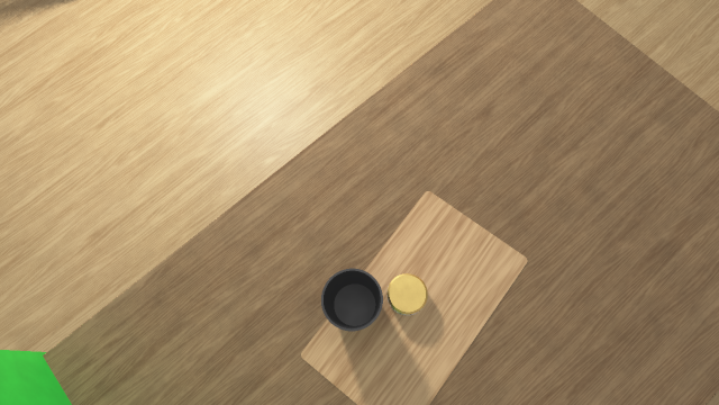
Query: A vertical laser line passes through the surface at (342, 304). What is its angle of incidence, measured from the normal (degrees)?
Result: about 0 deg
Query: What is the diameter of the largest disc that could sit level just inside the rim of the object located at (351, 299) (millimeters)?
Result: about 114 millimetres
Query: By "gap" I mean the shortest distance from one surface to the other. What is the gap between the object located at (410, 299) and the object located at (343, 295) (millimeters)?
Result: about 18 millimetres
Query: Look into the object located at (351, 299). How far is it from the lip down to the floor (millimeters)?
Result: about 88 millimetres
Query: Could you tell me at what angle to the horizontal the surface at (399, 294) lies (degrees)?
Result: about 0 deg
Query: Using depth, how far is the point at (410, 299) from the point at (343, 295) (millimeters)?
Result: about 148 millimetres
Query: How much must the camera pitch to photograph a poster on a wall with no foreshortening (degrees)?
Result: about 71 deg
